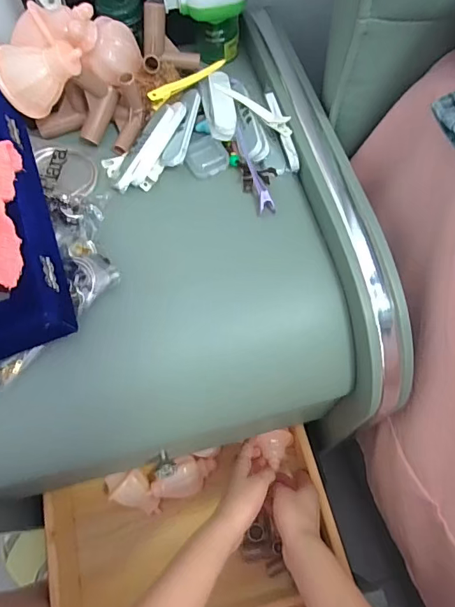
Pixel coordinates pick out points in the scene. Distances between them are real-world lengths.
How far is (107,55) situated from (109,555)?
22.34 inches

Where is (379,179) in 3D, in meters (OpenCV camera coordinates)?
(0.140, -0.114, 0.400)

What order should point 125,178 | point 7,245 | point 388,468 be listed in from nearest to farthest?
point 7,245
point 125,178
point 388,468

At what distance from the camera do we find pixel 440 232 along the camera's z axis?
0.330 meters

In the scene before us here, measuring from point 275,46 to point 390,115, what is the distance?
14.9 cm

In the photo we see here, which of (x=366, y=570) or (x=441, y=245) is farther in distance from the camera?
(x=366, y=570)

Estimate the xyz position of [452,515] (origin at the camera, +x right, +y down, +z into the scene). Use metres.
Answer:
(0.200, 0.188, 0.384)

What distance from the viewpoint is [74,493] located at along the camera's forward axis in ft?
1.910

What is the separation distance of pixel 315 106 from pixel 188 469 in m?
0.446

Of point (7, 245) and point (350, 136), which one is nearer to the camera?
point (7, 245)

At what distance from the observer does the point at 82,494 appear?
0.584 metres

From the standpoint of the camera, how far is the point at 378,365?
33.4cm

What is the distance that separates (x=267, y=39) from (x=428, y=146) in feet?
0.706

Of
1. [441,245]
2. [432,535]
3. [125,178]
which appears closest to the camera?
[441,245]

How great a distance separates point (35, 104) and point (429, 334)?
379 millimetres

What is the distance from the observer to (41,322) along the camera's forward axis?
27.8 cm

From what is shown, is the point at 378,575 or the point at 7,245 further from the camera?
the point at 378,575

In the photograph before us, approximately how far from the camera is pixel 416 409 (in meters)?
0.394

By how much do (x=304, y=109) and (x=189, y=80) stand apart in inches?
4.37

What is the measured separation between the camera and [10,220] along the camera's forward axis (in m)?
0.280

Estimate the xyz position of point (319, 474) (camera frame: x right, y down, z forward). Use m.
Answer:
(0.114, 0.211, 0.536)

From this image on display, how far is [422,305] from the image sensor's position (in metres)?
0.361

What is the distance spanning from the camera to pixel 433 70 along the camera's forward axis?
33.9 centimetres
